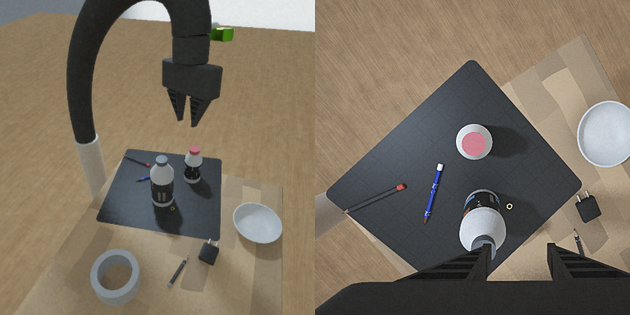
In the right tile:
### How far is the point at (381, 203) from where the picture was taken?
~43.3 cm

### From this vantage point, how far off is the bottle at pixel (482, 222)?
~30.1 cm

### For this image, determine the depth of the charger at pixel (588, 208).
~40.6 cm

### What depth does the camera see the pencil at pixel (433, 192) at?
~41.9 cm

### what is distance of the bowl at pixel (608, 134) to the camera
~39.5 cm

